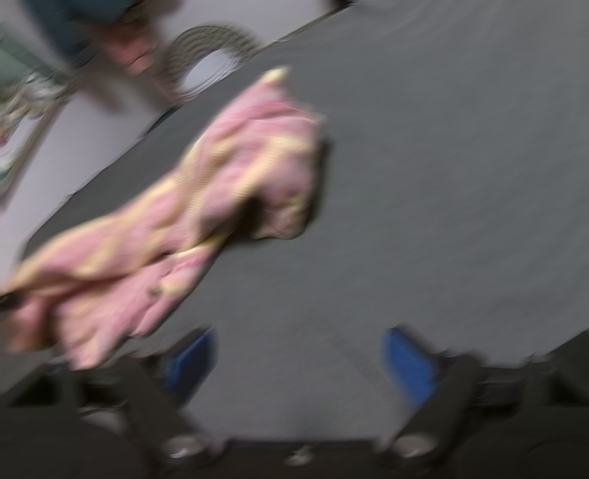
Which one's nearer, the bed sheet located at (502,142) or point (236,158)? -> Comparing how far the bed sheet located at (502,142) and point (236,158) are from the camera, the nearer is the bed sheet located at (502,142).
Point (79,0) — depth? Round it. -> The estimated depth of point (79,0) from the camera is 97cm.
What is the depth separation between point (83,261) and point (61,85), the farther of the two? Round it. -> From the viewpoint, point (61,85) is farther than point (83,261) by approximately 83cm.
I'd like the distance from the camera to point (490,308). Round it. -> The scene depth at point (490,308) is 22cm.
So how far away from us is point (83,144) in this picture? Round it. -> Relative to the camera, point (83,144) sits at a depth of 129cm.
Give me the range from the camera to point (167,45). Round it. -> The image puts point (167,45) at a depth of 154cm.
